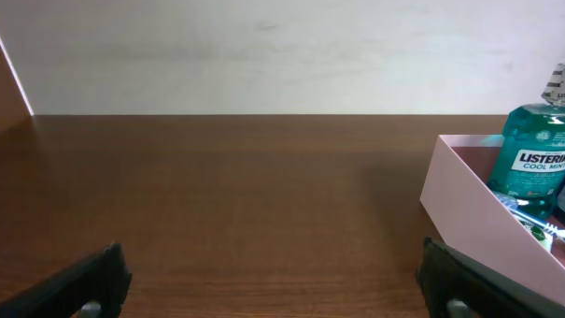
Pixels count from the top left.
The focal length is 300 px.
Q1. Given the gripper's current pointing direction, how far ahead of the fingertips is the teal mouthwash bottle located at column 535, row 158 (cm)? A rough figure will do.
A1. 19 cm

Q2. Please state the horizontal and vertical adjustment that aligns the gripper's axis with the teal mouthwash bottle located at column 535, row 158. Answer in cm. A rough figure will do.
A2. Right 26 cm and down 7 cm

